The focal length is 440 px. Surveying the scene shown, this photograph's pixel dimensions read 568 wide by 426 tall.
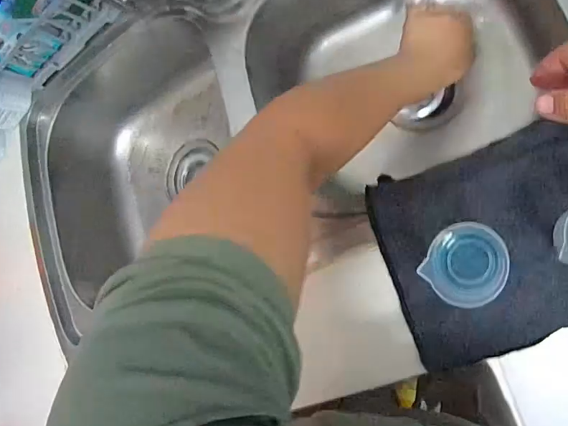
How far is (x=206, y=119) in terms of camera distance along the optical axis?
2.176 feet

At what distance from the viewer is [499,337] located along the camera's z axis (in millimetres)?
303

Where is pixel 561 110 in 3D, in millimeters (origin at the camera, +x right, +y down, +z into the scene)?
(148, -61, 205)

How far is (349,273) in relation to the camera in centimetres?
35.3

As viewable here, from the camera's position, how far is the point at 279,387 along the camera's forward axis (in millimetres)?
177

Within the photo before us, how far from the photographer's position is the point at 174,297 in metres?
0.169

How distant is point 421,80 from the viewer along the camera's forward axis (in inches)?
14.69

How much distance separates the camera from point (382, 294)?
343mm

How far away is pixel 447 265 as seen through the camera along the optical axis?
265 millimetres

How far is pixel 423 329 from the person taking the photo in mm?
328
